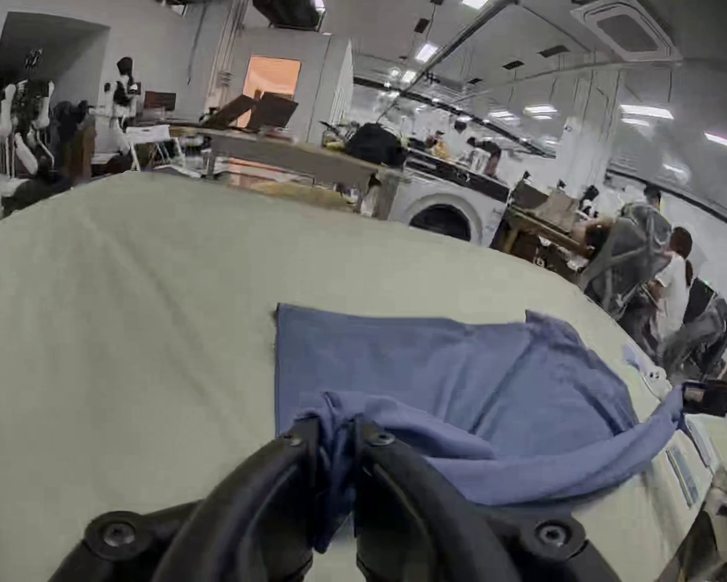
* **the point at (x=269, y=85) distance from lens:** 4.76 m
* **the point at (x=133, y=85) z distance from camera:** 1.91 m
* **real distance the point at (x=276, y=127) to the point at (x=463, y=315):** 1.26 m
